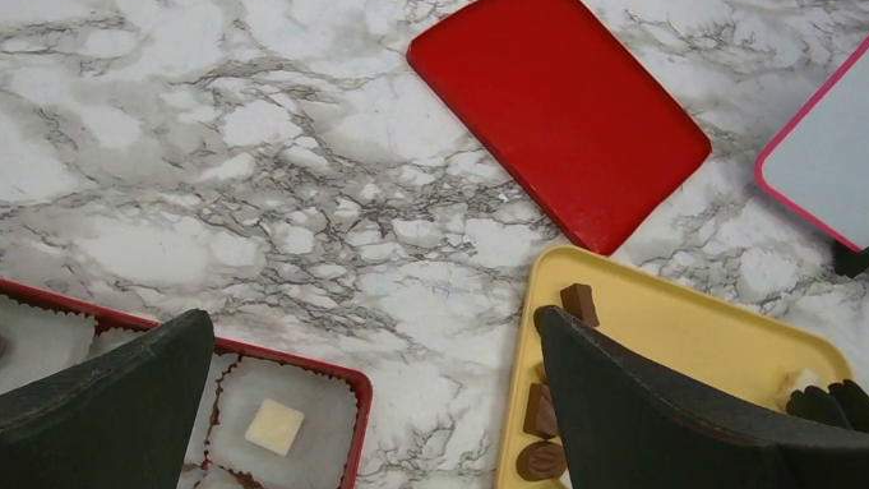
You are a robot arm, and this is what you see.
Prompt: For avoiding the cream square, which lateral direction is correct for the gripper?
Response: right

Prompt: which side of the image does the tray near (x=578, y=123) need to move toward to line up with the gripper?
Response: left

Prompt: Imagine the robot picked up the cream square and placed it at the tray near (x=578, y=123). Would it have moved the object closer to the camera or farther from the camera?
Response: farther

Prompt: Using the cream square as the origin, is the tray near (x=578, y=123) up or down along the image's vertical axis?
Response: up

